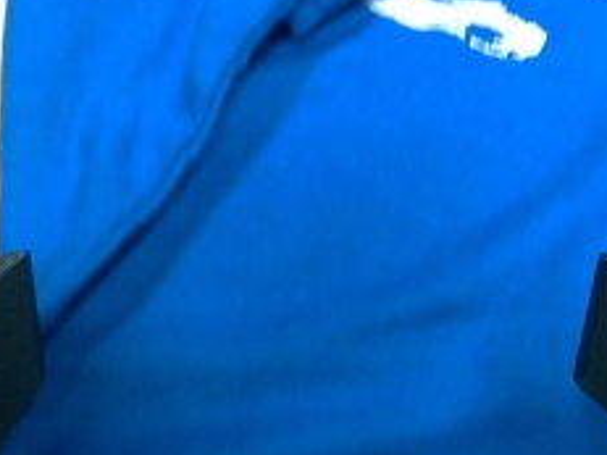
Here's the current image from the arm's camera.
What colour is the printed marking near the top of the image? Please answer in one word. White
camera to the spot at column 561, row 416 distance pls
No need to be exact. Reply in plain English. Seen from the camera, the spot at column 561, row 416 lies at a depth of 9 centimeters.
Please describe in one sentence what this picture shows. The picture shows a close view of blue fabric with a fold running diagonally on the left and a white printed marking near the top, with dark gripper fingers visible at the left and right edges.
the blue shirt at column 384, row 245 or the spot at column 253, row 56 nearer to camera
Reply in plain English. Depth-wise, of the blue shirt at column 384, row 245 and the spot at column 253, row 56, the nearer is the blue shirt at column 384, row 245.
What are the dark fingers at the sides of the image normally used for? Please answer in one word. Gripping
How far is the spot at column 292, row 401 from me, looking through this camera? No need to be exact. Reply in plain English. The estimated depth of the spot at column 292, row 401 from the camera is 9 centimeters.
